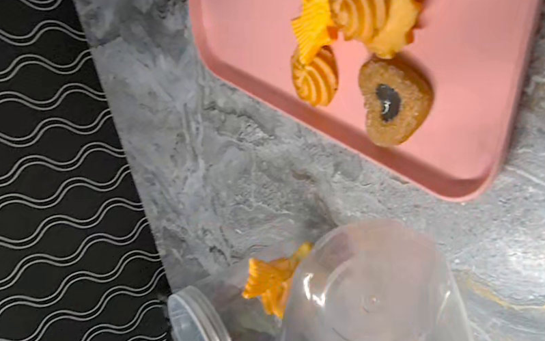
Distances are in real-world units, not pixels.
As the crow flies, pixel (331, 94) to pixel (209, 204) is 27 cm.
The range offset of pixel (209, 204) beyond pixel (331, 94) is 24 cm.
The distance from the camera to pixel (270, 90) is 38 cm.
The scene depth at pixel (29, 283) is 74 cm.
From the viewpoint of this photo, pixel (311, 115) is 34 cm away.
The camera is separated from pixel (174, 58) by 52 cm.
